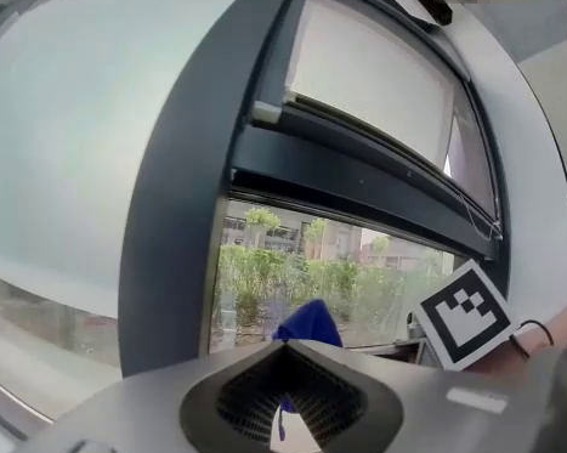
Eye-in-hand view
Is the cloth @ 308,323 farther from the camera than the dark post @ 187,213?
Yes.
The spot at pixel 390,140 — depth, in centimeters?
27.1 cm.
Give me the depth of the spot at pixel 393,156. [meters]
0.259 m.
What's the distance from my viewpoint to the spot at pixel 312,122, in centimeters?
22.3 cm.
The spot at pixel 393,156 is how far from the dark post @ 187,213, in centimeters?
29.4 cm.
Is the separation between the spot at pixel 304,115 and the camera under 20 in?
Yes.
